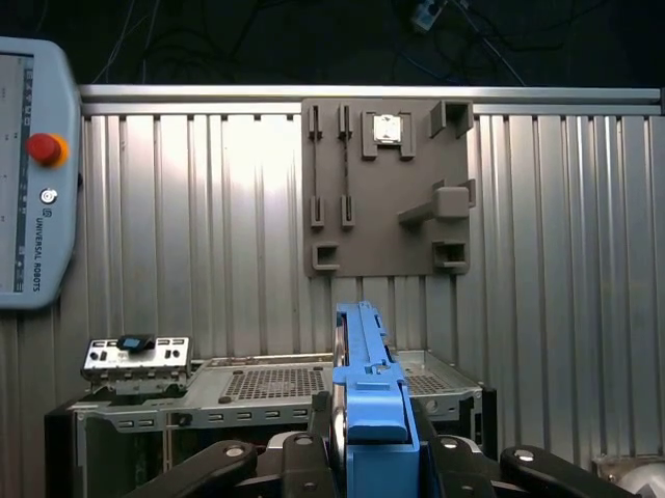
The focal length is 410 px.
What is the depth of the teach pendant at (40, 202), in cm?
45.0
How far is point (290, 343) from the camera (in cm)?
49.9
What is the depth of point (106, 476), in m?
0.366
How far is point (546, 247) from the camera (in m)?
0.529
